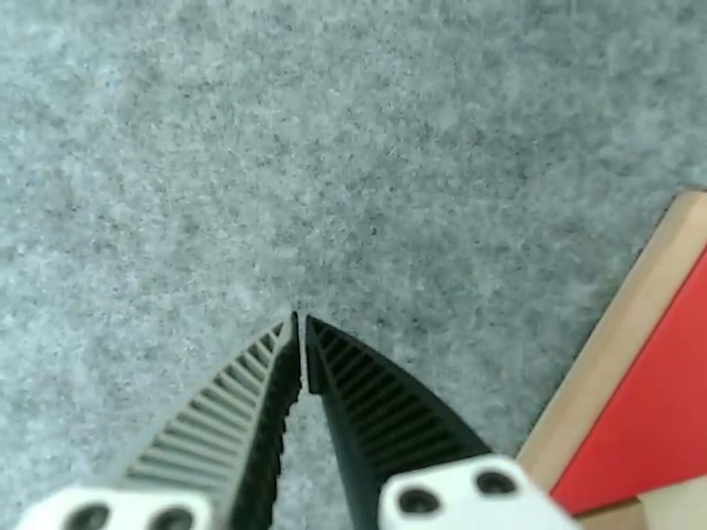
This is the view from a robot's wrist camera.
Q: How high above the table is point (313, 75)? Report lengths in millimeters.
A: 0
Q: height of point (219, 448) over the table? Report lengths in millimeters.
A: 67
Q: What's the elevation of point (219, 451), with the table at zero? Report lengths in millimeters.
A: 68
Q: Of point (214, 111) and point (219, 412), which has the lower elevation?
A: point (214, 111)
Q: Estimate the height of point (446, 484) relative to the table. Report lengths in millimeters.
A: 78
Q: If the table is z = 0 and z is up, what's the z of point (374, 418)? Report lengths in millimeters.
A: 60
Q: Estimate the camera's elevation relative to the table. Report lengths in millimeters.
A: 148
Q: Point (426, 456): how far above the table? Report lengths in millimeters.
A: 70
